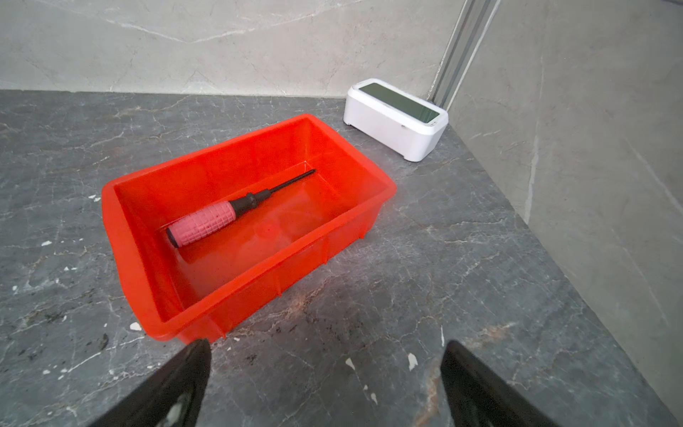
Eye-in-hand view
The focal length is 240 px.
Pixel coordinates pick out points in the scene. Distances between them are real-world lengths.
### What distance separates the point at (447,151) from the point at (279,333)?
Straight line: 33.2 centimeters.

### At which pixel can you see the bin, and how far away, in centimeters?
(296,266), 18.8 centimeters

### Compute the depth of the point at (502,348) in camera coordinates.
Maybe 19.5 centimeters.

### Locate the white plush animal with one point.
I can't answer that: there isn't a white plush animal in the photo.

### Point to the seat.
I don't see the seat anywhere in the frame.

